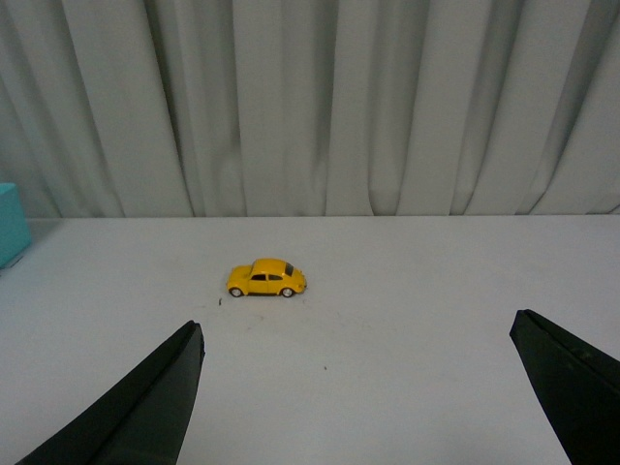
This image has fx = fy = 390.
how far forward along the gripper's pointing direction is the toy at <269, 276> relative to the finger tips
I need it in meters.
0.319 meters ahead.
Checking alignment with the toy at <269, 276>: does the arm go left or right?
Should be left.
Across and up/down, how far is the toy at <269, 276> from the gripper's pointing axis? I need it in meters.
Move the gripper 0.060 meters to the left and 0.216 meters down.
